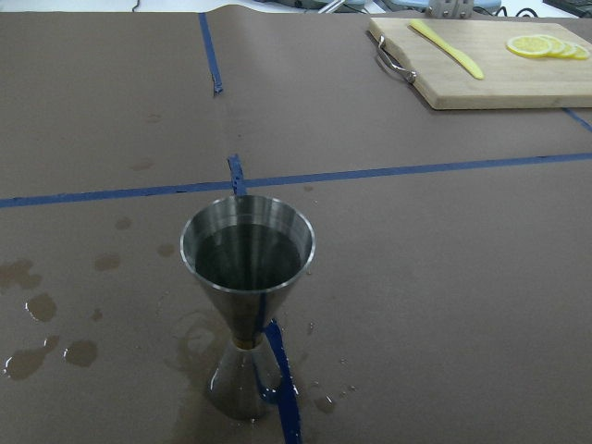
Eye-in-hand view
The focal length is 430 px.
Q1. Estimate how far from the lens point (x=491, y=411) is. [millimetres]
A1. 236mm

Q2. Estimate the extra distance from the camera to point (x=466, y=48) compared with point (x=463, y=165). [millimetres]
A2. 167mm

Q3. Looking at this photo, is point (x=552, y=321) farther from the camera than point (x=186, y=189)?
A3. No

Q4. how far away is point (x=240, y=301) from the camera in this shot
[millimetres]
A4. 145mm

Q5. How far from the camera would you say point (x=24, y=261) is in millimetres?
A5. 282mm

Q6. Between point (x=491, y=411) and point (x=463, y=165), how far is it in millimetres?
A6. 237mm

